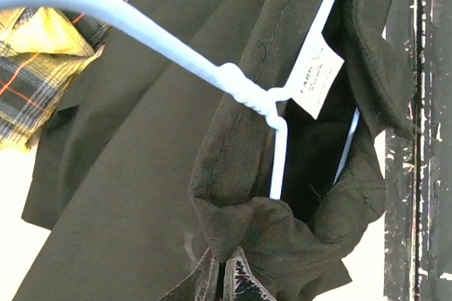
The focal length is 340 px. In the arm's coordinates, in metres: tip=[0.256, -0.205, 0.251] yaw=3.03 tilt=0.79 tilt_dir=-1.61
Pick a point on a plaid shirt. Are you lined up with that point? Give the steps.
Plaid shirt: at (23, 55)
Where the gripper would land, going straight down: (249, 211)
Gap right in the picture ≈ -0.210 m
Gap up in the picture ≈ 0.151 m
Picture right, in the arm's axes = (cos(yaw), sin(yaw)) = (cos(3.03), sin(3.03)) = (-0.994, 0.111)
Picture up, in the arm's axes = (-sin(yaw), cos(yaw)) = (-0.111, -0.994)
Move = gap right * picture right + gap up * picture up = -0.210 * (-0.994, 0.111) + 0.151 * (-0.111, -0.994) = (0.192, -0.173) m
New position = tip + move = (0.256, -0.205) + (0.192, -0.173) = (0.448, -0.378) m
Length of the move = sqrt(0.192^2 + (-0.173)^2) = 0.258 m
Lined up (within 0.02 m)? 0.258 >= 0.02, so no
